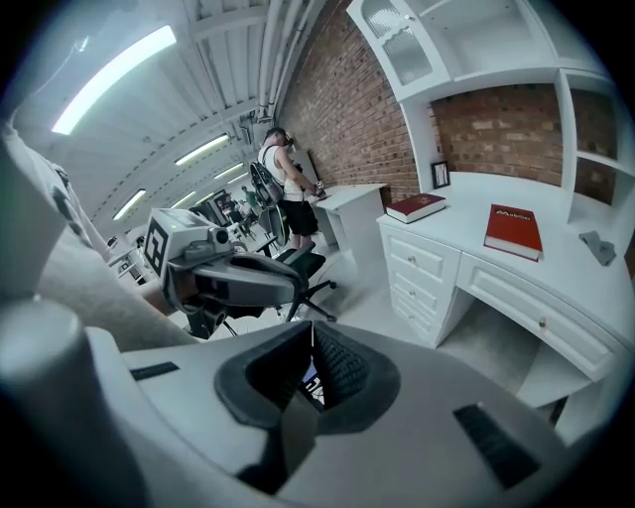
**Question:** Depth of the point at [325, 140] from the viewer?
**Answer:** 69.1 in

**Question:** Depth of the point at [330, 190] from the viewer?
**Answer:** 78.7 in

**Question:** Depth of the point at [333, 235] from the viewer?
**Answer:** 85.4 in

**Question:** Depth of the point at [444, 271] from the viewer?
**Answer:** 17.0 in

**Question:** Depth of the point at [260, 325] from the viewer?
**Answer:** 55.4 in

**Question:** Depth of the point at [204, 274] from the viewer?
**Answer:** 4.9 in

